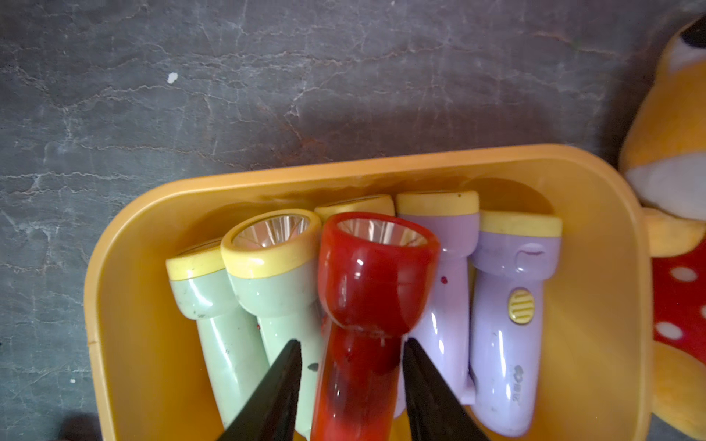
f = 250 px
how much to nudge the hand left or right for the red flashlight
Roughly 9mm right.
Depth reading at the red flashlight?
Somewhere near 79mm.
